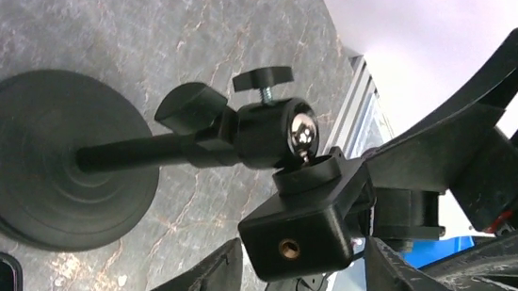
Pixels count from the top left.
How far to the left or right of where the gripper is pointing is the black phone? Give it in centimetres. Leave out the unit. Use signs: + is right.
-15.8
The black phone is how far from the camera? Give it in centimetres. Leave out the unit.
19.7
